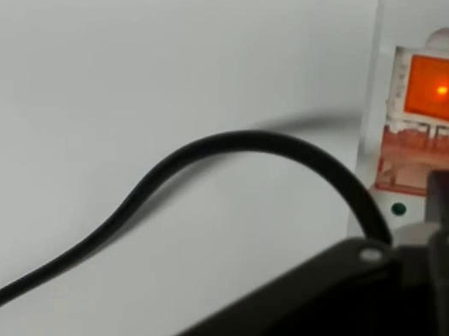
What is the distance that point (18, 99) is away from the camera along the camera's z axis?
0.292 m

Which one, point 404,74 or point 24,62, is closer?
point 404,74

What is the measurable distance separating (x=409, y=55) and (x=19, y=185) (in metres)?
0.194

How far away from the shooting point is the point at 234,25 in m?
0.248

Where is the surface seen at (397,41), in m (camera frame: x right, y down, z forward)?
(0.054, -0.040, 0.192)

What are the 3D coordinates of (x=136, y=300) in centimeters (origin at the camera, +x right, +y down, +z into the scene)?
(-4.1, 6.3, 31.7)

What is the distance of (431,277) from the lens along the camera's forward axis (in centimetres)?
10.8

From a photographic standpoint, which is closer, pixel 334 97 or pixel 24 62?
pixel 334 97

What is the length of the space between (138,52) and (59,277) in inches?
4.88

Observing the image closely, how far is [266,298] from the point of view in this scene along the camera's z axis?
0.108 metres

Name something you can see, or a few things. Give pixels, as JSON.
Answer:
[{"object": "clear reddish cover", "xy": [429, 151]}, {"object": "curved black cable", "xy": [205, 146]}]

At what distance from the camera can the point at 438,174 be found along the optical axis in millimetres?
158

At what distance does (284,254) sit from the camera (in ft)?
0.923

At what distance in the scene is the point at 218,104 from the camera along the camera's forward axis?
263mm

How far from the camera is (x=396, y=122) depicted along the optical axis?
206 millimetres

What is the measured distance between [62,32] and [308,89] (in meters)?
0.104

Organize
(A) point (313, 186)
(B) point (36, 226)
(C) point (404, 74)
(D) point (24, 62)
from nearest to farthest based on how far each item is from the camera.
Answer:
1. (C) point (404, 74)
2. (A) point (313, 186)
3. (D) point (24, 62)
4. (B) point (36, 226)

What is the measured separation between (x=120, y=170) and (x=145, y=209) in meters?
0.021
